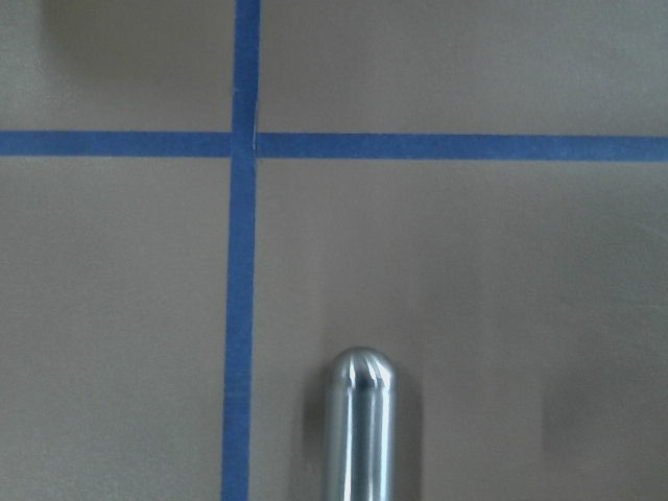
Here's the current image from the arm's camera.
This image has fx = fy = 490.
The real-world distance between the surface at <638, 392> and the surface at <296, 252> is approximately 0.134 meters.
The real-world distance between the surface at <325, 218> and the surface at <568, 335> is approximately 0.099 meters.
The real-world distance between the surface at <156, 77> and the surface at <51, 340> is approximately 0.106 meters.
